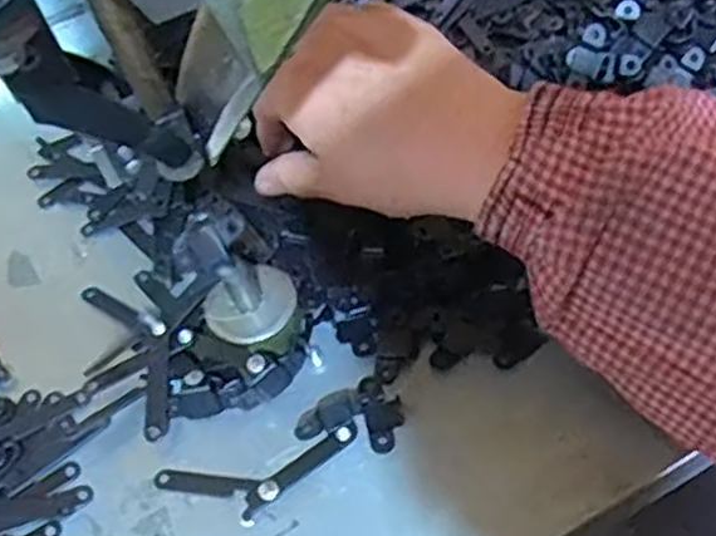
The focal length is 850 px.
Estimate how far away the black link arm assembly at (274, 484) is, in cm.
34.3
